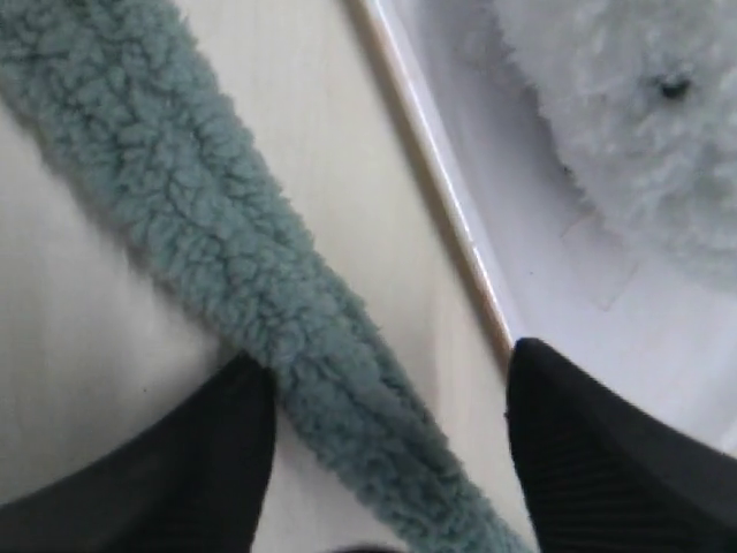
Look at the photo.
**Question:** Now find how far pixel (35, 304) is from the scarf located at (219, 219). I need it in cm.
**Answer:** 3.6 cm

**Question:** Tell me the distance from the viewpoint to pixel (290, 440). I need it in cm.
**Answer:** 12.9 cm

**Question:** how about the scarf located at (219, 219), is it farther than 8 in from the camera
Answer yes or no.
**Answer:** no

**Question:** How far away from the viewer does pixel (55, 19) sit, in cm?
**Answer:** 10.1 cm

